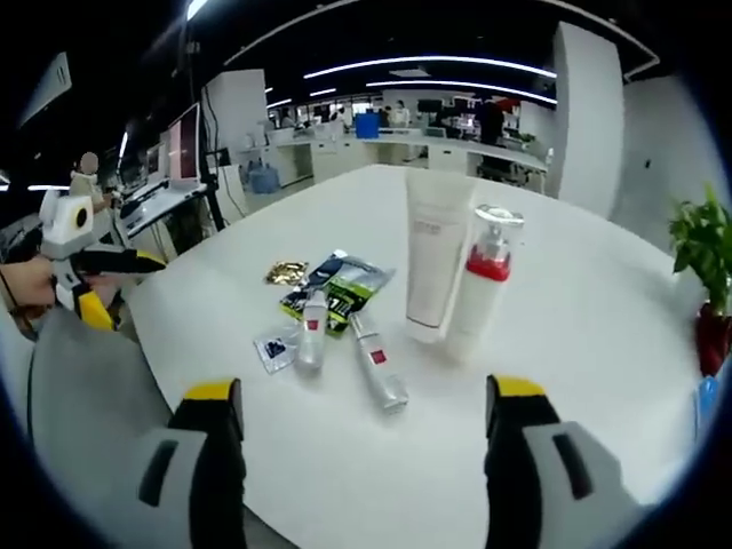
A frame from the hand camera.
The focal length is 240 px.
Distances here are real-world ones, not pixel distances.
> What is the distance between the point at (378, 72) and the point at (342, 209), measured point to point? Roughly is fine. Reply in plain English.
~581 centimeters
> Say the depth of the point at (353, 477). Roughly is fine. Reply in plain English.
I'd estimate 15 centimeters.
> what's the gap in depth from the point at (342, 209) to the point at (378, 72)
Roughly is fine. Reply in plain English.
About 357 centimeters.
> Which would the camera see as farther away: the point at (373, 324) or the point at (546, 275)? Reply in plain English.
The point at (546, 275) is the more distant one.
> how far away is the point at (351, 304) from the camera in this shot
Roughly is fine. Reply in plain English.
32 centimeters, roughly.
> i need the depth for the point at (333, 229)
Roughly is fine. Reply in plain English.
Looks like 51 centimeters.
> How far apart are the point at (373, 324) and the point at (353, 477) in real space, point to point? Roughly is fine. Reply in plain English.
Around 16 centimeters, point to point.
